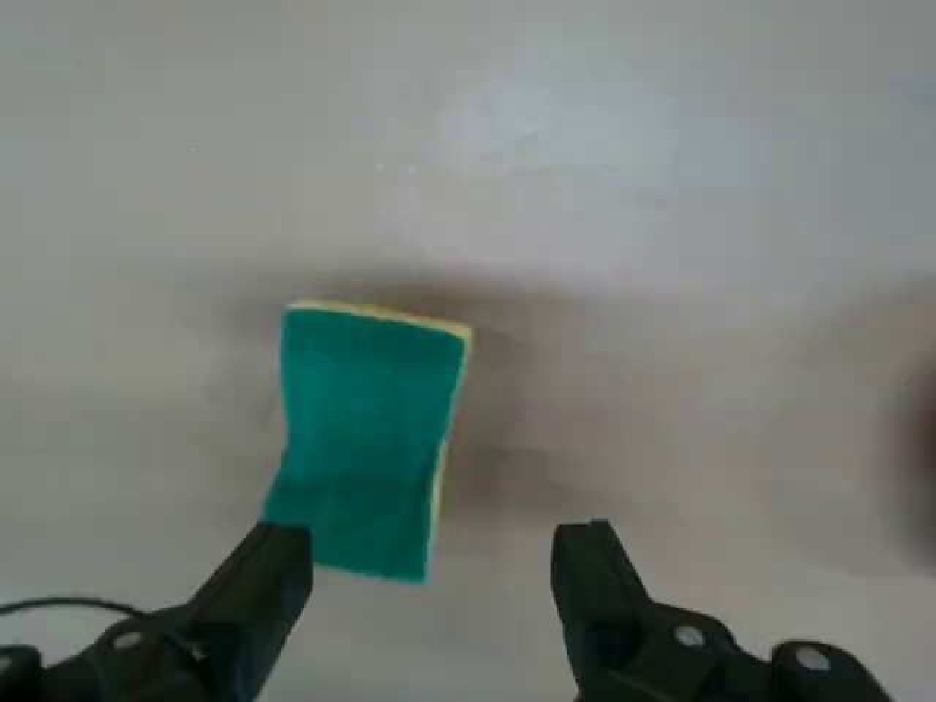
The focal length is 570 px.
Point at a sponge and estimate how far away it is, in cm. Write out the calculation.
Position in the image: (372, 373)
Edges: (287, 424), (443, 454)
Apparent span = sqrt((443 - 287)^2 + (454 - 424)^2) = 159 px
True span: about 6.2 cm
Distance from the camera = focal length * true span / apparent span = 570 * 6.2 / 159 = 22.2 cm
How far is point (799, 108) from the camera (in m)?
0.212
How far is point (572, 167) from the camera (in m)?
0.219
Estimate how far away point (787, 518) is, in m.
0.249
